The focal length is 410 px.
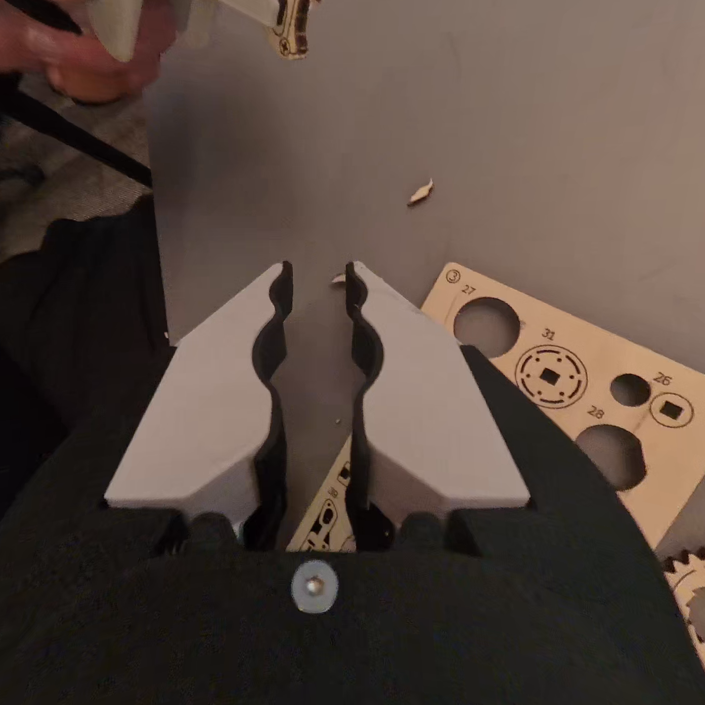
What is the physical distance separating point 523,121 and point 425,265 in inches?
2.54

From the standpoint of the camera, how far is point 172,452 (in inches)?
2.75

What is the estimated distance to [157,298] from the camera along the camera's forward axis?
0.214m

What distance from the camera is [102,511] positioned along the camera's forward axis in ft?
0.202

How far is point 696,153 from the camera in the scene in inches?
5.24

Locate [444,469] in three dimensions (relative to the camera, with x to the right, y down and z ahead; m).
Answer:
(0.015, 0.018, 0.072)

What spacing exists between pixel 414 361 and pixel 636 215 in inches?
4.10

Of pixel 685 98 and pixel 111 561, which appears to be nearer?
pixel 111 561

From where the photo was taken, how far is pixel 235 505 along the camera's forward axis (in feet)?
0.234

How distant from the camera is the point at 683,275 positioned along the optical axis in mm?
134

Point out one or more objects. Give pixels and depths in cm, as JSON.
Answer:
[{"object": "grey table", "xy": [544, 56], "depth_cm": 14.8}, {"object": "punched wooden sheet", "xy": [570, 387], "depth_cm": 13.6}, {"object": "small wood chip", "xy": [420, 192], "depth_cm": 15.8}]

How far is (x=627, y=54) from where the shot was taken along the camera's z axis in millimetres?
139

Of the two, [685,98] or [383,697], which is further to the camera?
[685,98]

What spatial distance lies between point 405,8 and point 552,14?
0.061m

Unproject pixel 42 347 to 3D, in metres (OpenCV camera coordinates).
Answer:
(-0.187, -0.005, 0.232)

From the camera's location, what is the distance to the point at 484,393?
0.086m

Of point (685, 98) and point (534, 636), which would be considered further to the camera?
point (685, 98)

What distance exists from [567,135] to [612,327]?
0.231 feet
